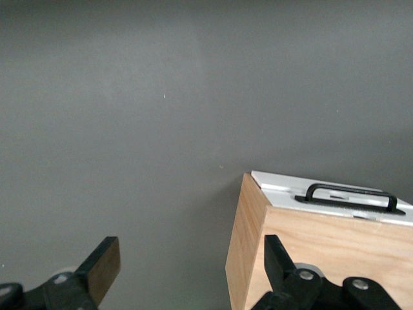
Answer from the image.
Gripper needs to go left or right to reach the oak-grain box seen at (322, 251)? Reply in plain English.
With respect to the fingers, the oak-grain box seen at (322, 251) is located on the right.
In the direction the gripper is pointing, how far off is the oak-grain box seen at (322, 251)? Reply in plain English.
The forward distance from the fingertips along the gripper's axis to the oak-grain box seen at (322, 251) is 23 cm.
